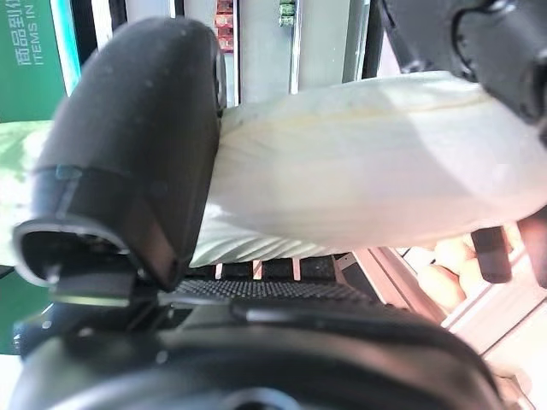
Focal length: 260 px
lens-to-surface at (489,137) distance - 7.4 centimeters.
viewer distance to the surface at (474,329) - 27.3 centimeters.
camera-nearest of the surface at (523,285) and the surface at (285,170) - The surface at (285,170).
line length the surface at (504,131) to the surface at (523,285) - 29.6 centimeters.
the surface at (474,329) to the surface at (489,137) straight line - 30.4 centimeters.
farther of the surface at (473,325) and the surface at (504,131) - The surface at (473,325).
